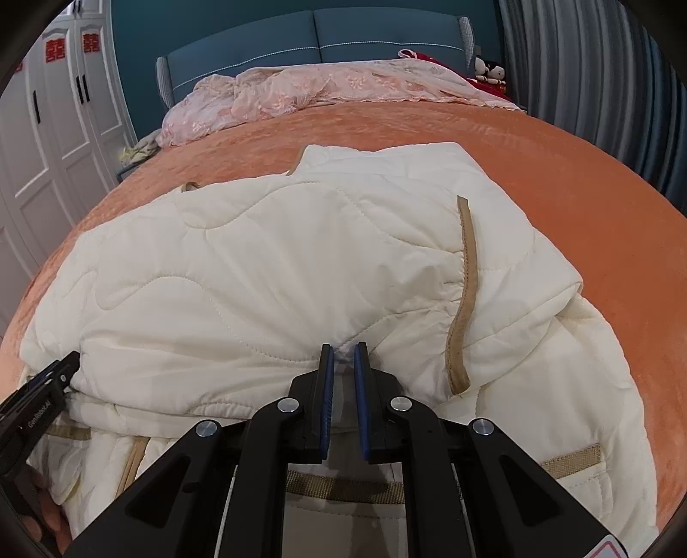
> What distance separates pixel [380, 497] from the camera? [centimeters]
7.9 cm from the camera.
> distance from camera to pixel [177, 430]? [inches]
That's 3.7 in.
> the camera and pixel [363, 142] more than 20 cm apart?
yes
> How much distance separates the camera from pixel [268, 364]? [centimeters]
Approximately 11.1 cm.
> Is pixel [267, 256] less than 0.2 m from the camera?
yes
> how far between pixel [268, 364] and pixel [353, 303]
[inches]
Around 1.8 in.
